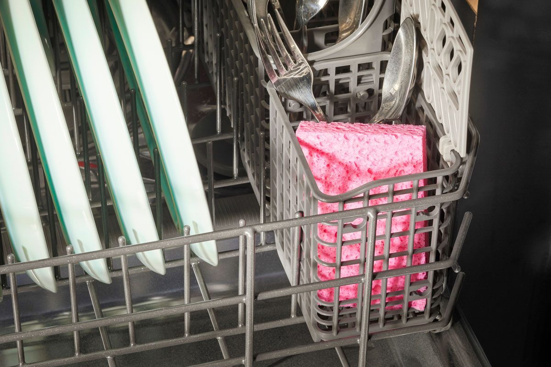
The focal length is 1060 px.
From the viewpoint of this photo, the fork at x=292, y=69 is 69 cm away.
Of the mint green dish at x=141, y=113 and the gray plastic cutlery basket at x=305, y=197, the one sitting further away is the mint green dish.
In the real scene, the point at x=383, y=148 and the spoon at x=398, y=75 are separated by 7 cm, point to point.
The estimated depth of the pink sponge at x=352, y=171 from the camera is 65 cm.
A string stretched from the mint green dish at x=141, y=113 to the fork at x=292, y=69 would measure 15 cm.
